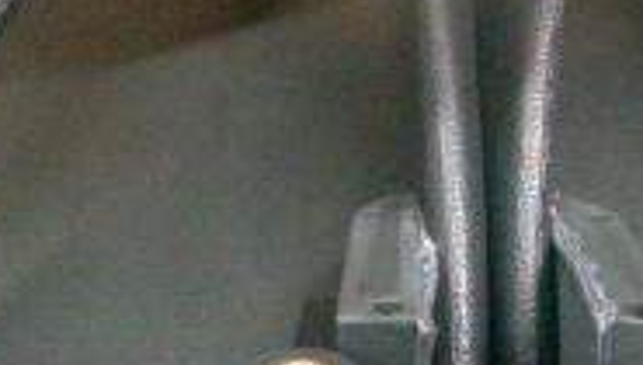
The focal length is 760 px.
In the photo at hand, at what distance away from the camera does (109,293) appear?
0.439 feet

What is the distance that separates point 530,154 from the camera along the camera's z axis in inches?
3.71

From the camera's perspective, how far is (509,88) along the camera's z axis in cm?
10.0

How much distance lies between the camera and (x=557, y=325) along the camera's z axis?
83 mm

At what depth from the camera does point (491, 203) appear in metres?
0.092

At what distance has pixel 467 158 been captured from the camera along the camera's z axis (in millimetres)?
92

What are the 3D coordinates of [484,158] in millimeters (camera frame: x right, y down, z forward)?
(21, -3, 97)

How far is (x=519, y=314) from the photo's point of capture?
0.084 m

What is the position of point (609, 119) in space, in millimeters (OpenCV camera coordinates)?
(63, -14, 160)

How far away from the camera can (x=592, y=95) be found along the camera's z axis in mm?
163

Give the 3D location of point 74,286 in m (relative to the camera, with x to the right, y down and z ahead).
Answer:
(-0.042, 0.018, 0.135)

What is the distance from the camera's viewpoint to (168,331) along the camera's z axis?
12.8 centimetres
